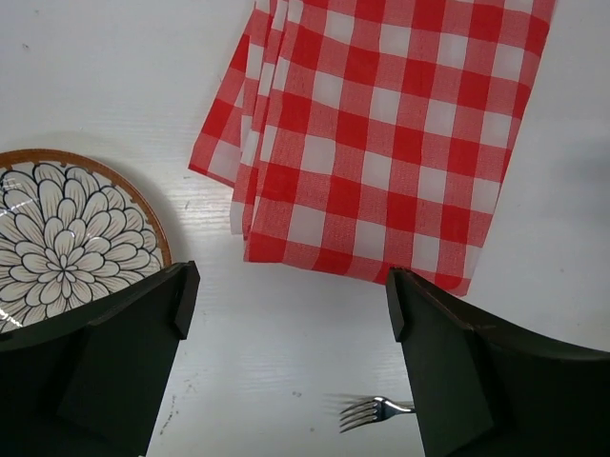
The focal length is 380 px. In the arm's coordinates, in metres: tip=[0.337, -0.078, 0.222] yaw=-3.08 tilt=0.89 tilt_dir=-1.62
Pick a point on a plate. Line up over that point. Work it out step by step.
Plate: pixel (81, 235)
Where the gripper would land: (273, 253)
Gap right in the image ≈ -0.167 m
Gap up in the image ≈ 0.013 m
Image right, in the arm's axes = (cos(yaw), sin(yaw)) = (cos(-3.08), sin(-3.08)) = (-0.998, -0.062)
Image up, in the arm's axes = (-sin(yaw), cos(yaw)) = (0.062, -0.998)
Move = gap right × image right + gap up × image up = -0.167 × (-0.998, -0.062) + 0.013 × (0.062, -0.998) = (0.167, -0.003) m
New position = tip + move = (0.337, -0.078) + (0.167, -0.003) = (0.504, -0.081) m
Length of the move = √(0.167² + (-0.003)²) = 0.167 m
Lined up before moving (within 0.02 m)? 0.167 ≥ 0.02, so no
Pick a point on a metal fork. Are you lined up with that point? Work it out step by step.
Metal fork: pixel (369, 409)
Where the gripper would land: (273, 253)
Gap right in the image ≈ 0.100 m
Gap up in the image ≈ -0.161 m
Image right, in the arm's axes = (cos(yaw), sin(yaw)) = (cos(-3.08), sin(-3.08)) = (-0.998, -0.062)
Image up, in the arm's axes = (-sin(yaw), cos(yaw)) = (0.062, -0.998)
Move = gap right × image right + gap up × image up = 0.100 × (-0.998, -0.062) + (-0.161) × (0.062, -0.998) = (-0.110, 0.154) m
New position = tip + move = (0.337, -0.078) + (-0.110, 0.154) = (0.227, 0.076) m
Length of the move = √((-0.110)² + 0.154²) = 0.189 m
Lined up (within 0.02 m)? 0.189 ≥ 0.02, so no
